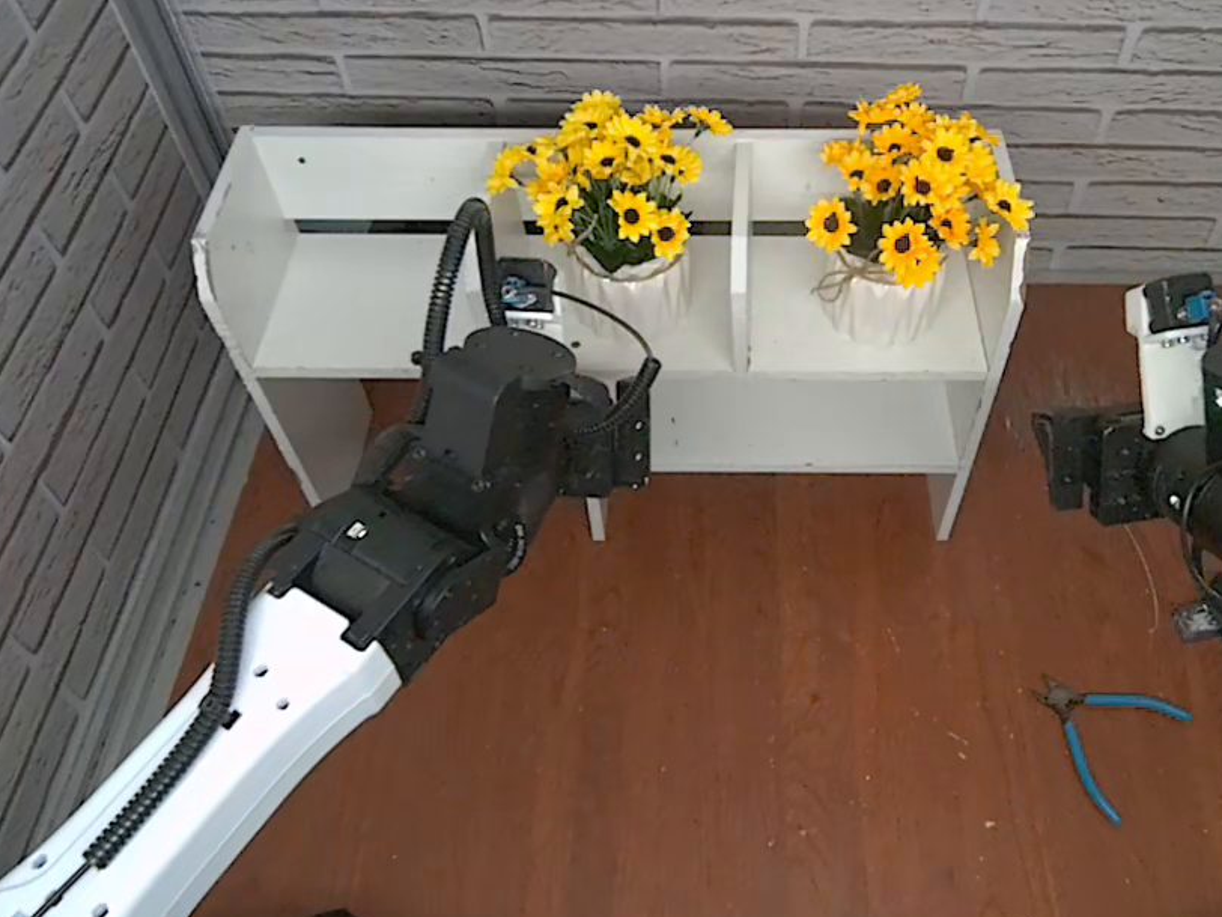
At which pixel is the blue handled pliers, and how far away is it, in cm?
(1067, 705), 91.7 cm
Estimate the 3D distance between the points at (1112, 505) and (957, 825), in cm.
35.1
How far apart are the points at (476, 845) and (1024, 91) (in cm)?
85.6
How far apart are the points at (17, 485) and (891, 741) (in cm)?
72.3
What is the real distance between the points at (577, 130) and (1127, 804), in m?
0.674
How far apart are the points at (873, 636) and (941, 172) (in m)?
0.438
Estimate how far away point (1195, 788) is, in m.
0.880
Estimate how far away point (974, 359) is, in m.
0.834
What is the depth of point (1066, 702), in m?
0.917
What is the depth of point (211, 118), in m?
1.099
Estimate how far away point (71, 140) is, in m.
0.912
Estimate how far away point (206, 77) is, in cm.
108.9
